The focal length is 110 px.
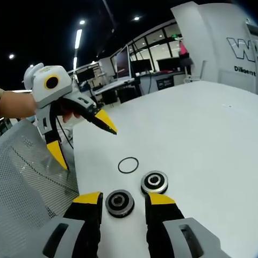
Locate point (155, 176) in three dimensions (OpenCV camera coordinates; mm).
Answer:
(41, 73, 160)

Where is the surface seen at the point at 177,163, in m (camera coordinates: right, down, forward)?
(0.092, 0.064, 0.194)

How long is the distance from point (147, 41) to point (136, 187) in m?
4.448

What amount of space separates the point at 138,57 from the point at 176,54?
1.632 m

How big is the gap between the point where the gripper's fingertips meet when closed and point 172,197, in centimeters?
7.8

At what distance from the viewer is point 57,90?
16.7 cm

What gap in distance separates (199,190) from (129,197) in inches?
4.34

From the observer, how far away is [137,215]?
12.7 cm

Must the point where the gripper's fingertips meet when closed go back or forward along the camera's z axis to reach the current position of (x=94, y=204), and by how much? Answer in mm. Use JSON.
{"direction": "back", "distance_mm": 46}

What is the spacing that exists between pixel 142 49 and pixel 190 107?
431.9cm

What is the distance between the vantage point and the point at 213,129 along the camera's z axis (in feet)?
0.810

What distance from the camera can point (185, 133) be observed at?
0.875 feet

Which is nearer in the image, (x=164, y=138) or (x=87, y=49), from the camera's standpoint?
(x=164, y=138)

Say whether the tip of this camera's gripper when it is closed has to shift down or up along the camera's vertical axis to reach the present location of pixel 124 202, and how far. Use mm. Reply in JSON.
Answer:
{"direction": "down", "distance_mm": 32}

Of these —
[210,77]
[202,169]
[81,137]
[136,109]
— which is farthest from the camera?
[210,77]

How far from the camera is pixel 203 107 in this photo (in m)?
0.366

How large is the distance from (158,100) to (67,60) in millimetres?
4350

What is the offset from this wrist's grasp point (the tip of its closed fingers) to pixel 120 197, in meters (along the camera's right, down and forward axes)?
(-0.010, 0.028, 0.020)

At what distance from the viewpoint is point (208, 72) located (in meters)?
1.240

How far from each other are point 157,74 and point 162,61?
54.56 inches

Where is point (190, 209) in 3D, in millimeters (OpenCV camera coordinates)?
(88, 110, 113)

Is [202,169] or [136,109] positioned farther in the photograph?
[136,109]

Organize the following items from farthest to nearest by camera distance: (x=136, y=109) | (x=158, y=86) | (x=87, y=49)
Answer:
(x=87, y=49) > (x=158, y=86) > (x=136, y=109)

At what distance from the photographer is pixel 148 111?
17.16 inches

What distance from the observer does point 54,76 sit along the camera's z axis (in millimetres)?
152

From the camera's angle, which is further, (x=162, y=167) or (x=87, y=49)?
(x=87, y=49)

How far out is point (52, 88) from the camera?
15.8 cm
